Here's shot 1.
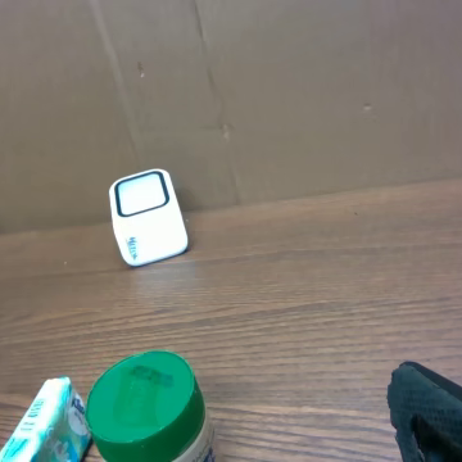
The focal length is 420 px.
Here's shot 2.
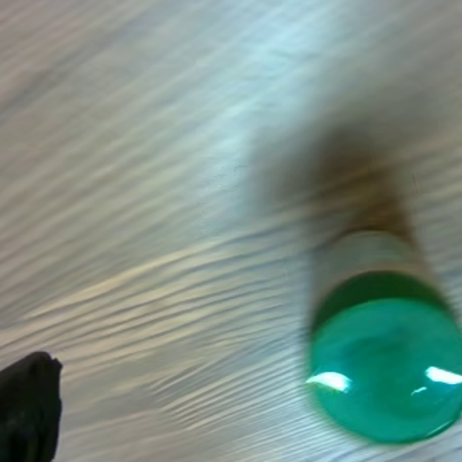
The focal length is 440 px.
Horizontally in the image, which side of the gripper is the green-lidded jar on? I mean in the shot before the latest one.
left
